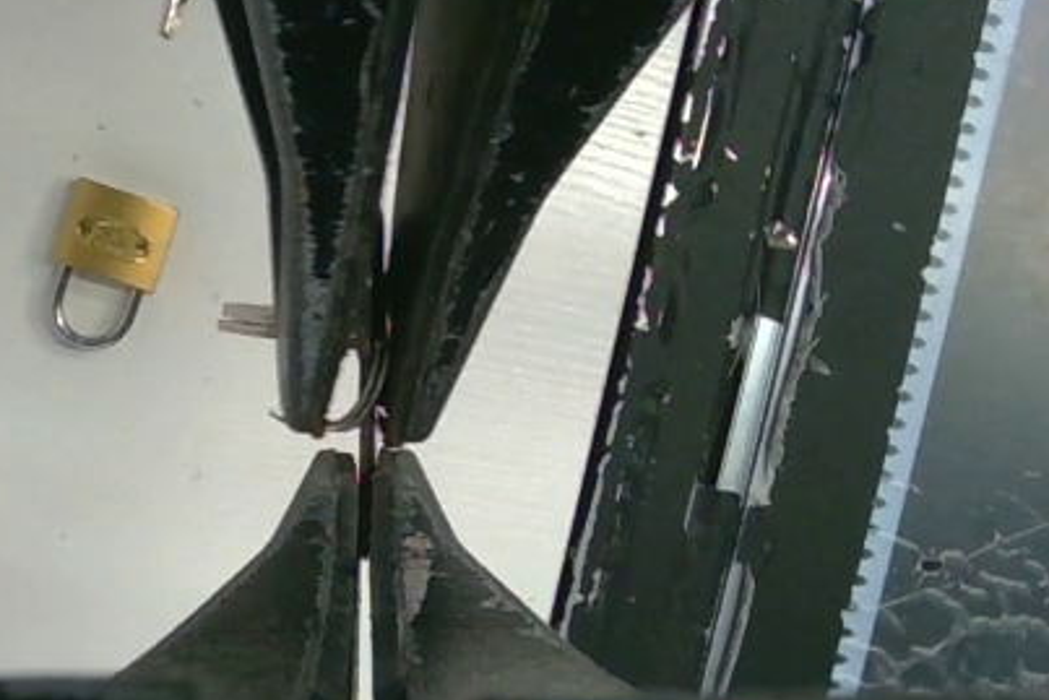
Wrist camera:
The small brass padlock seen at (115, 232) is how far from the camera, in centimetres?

Around 39.4 centimetres.

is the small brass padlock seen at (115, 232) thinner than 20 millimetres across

No.

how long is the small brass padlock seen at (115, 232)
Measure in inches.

Around 2.3 inches.

